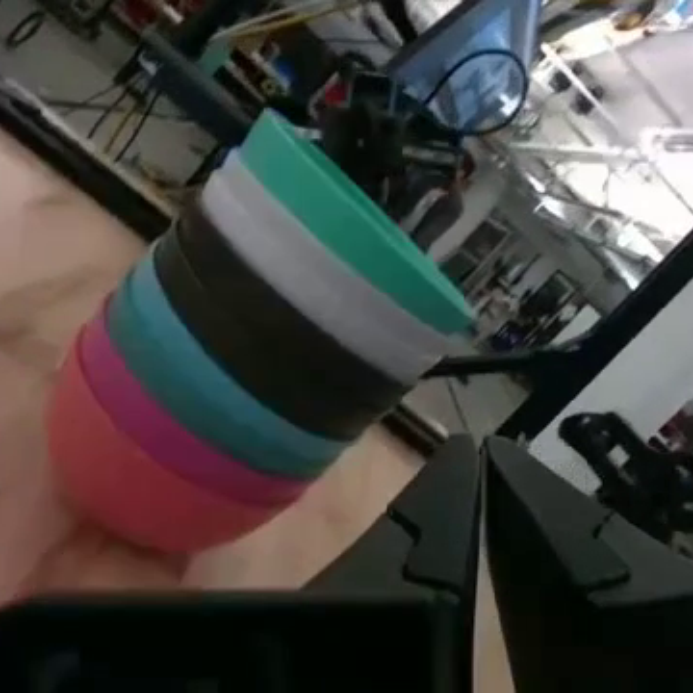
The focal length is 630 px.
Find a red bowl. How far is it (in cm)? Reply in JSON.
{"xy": [99, 482], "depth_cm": 27.9}
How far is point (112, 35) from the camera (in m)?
3.72
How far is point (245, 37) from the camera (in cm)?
102.6
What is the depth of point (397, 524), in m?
0.07
